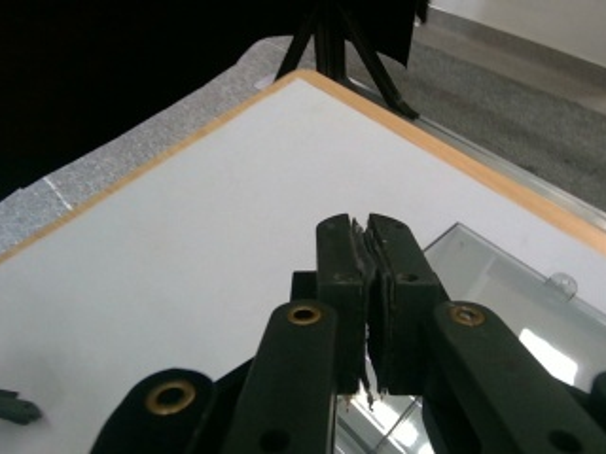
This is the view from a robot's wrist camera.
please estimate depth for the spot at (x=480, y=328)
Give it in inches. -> 2.6 in.
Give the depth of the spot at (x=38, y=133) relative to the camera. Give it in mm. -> 1135 mm.
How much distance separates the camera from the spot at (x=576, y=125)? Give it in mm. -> 1297 mm.
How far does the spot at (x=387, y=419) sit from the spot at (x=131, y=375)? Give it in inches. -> 7.2 in.
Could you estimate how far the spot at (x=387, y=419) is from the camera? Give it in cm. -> 26.3 cm.
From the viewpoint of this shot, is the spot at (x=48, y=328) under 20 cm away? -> No.
